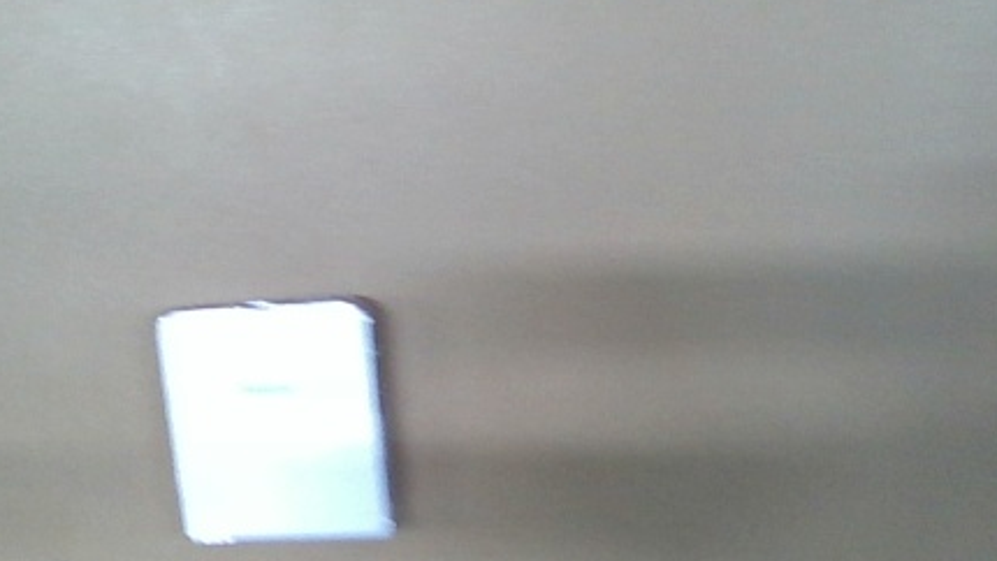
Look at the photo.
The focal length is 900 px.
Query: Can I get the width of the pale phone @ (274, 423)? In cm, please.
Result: 8cm.
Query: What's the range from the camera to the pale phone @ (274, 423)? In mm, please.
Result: 329mm.
